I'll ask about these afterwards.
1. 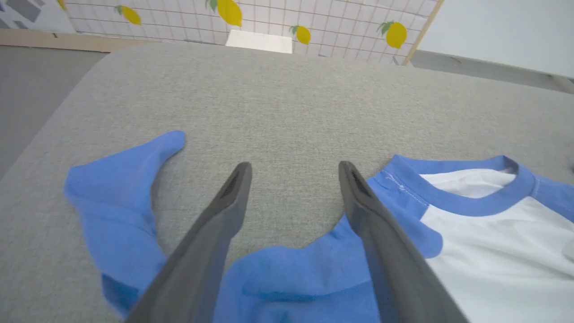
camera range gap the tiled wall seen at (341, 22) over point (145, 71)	0.466m.
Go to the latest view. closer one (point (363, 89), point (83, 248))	Point (83, 248).
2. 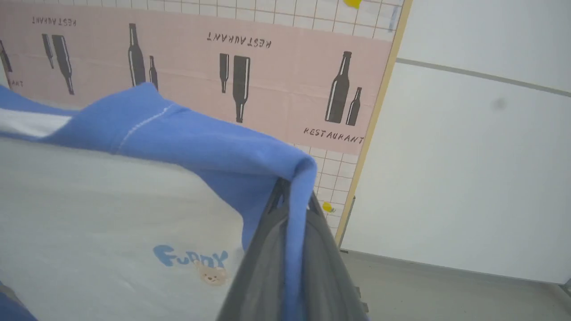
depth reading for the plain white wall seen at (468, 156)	0.792m.
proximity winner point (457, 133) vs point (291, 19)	Point (291, 19).
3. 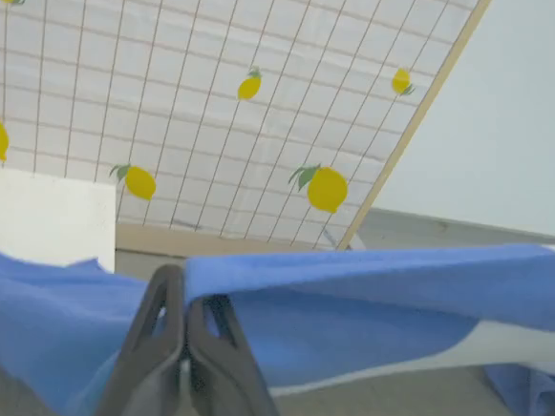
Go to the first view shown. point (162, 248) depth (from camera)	0.159m.
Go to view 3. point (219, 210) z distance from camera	0.849m.
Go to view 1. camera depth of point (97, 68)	0.296m.
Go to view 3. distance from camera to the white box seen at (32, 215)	0.628m.
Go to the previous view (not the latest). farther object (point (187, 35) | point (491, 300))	Point (491, 300).
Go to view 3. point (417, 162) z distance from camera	1.159m.
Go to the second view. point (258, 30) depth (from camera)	0.566m.
